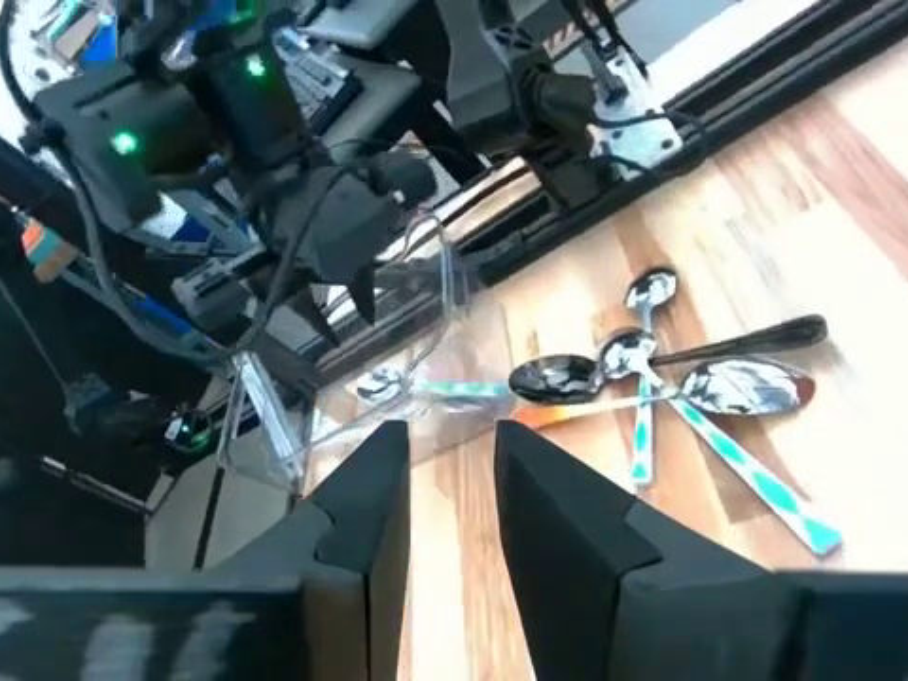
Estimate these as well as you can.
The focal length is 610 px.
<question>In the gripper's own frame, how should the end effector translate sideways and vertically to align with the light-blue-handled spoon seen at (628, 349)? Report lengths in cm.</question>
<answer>right: 15cm and down: 10cm</answer>
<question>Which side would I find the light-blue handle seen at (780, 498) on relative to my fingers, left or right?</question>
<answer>right</answer>
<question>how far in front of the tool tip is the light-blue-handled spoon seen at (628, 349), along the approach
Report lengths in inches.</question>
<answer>roughly 12in</answer>
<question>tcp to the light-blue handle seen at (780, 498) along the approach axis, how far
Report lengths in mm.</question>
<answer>roughly 166mm</answer>
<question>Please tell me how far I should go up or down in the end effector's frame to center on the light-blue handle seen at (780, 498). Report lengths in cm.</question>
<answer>down: 13cm</answer>
